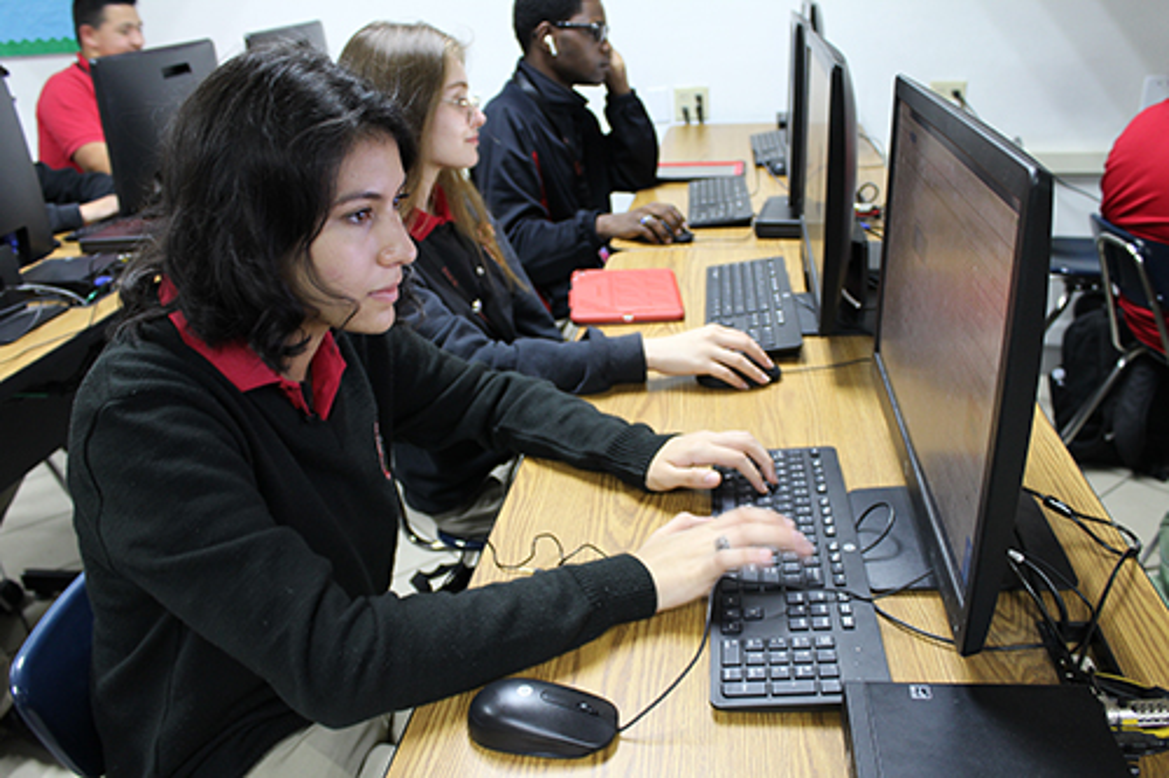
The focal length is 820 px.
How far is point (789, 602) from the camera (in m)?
0.729
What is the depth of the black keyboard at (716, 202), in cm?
205.5
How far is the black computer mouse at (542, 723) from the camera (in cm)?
66.1
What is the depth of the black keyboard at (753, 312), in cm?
142.2
